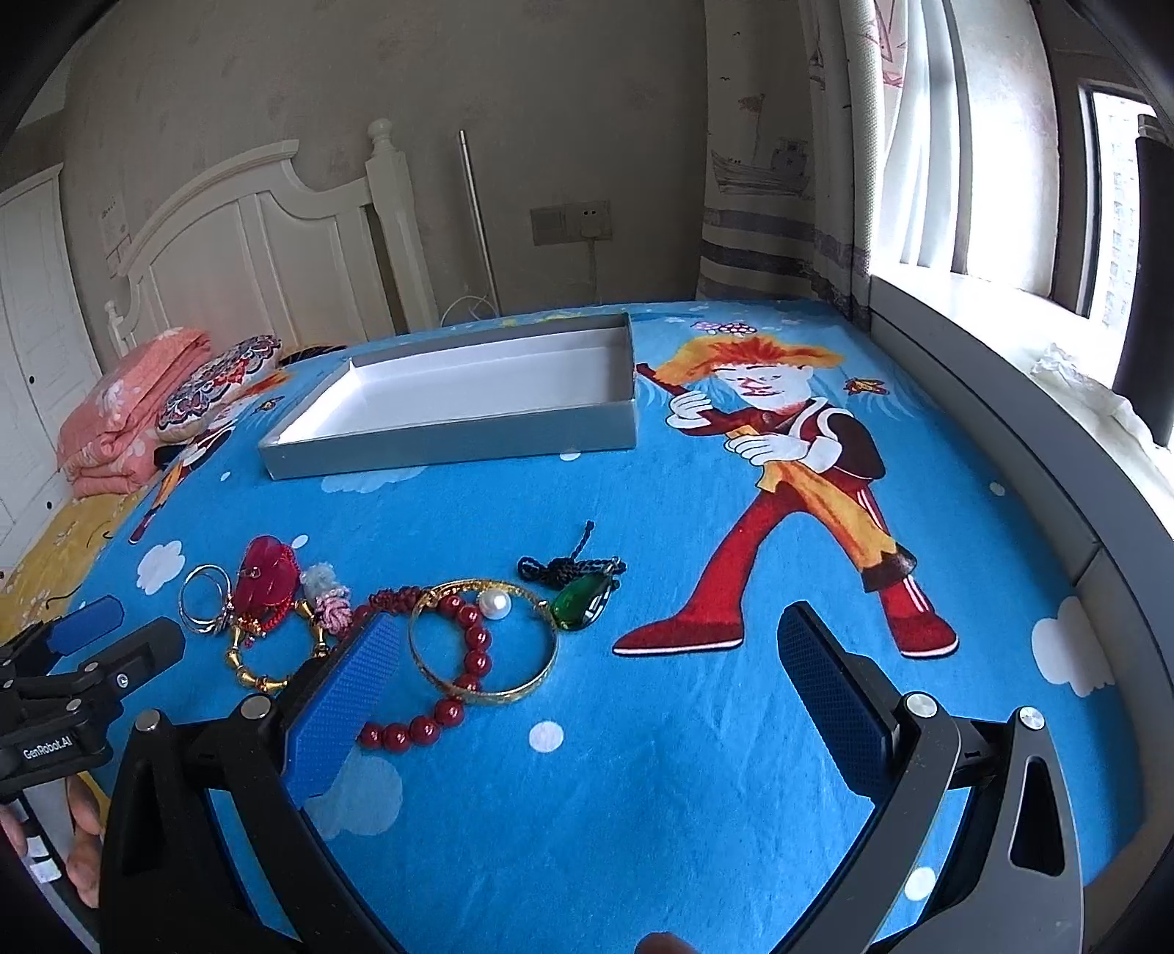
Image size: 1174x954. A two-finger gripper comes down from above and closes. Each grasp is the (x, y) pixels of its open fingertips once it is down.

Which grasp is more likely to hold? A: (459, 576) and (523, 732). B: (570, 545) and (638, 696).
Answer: A

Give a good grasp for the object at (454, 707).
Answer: [[465, 571], [530, 729]]

